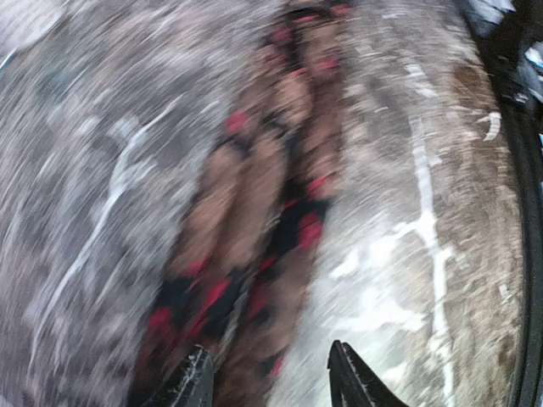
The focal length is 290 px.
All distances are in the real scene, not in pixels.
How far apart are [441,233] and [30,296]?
0.294 metres

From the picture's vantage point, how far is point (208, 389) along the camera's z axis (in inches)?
3.28

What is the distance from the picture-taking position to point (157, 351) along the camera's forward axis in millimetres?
147

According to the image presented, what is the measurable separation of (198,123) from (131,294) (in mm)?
124

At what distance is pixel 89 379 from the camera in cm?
13.5

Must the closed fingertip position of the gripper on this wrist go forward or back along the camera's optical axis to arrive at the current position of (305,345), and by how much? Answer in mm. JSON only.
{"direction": "forward", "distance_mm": 63}

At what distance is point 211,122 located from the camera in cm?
20.1

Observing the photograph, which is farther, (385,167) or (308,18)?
(308,18)

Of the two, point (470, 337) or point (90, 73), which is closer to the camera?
point (470, 337)

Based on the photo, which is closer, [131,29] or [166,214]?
[166,214]

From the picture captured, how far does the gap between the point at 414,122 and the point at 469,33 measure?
0.809 feet

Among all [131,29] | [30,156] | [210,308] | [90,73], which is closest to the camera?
[210,308]

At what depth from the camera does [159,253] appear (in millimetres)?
167

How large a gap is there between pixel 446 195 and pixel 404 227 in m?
0.052

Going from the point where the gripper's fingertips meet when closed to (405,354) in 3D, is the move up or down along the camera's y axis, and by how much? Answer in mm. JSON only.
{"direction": "down", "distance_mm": 42}

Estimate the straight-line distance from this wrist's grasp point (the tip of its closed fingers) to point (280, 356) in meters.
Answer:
0.069

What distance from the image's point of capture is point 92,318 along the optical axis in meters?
0.149

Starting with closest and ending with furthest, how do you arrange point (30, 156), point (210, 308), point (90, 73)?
point (210, 308) → point (30, 156) → point (90, 73)

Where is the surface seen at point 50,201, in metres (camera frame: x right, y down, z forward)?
(-0.155, -0.002, 0.172)

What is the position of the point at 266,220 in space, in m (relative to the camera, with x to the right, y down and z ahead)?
(0.002, 0.009, 0.179)

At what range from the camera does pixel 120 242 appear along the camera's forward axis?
0.549 feet

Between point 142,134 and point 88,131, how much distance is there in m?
0.048

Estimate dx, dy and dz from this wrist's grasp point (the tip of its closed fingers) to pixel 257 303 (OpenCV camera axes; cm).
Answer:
(-0.6, 0.3, 6.9)

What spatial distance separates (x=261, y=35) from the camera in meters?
0.238

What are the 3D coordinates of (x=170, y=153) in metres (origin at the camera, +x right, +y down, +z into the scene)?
(-0.064, -0.035, 0.190)

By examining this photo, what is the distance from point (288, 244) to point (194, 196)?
0.066m

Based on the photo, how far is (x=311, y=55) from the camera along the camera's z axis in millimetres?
231
